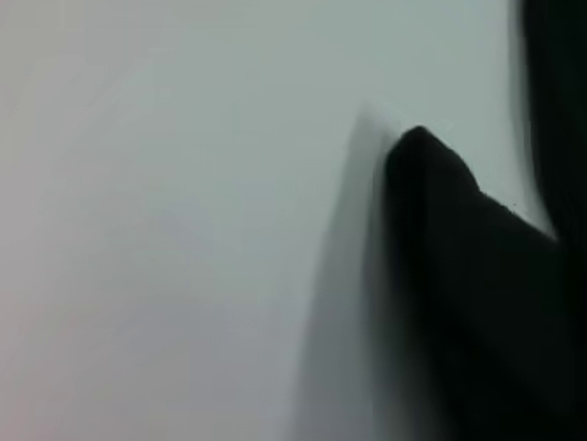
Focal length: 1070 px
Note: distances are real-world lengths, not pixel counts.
[request] distance between the spot at pixel (586, 132) and the spot at pixel (384, 238)?
[reply] 10.7 cm
[request] Give the depth of the spot at pixel (36, 246) relative to the camera.
[reply] 17.0 cm
[request] Measure the straight-line distance from the spot at pixel (187, 246) to the spot at pixel (447, 287).
[reply] 6.2 cm
[request] Compare the spot at pixel (517, 129) with the spot at pixel (456, 294): which one is closer to the camera?
[reply] The spot at pixel (456, 294)
[request] Work out how far the spot at pixel (447, 287) is from the camera's viewpoint.
[reply] 22.6 cm
[request] What's the depth of the spot at pixel (586, 132) in this frame?
[reply] 31.1 cm
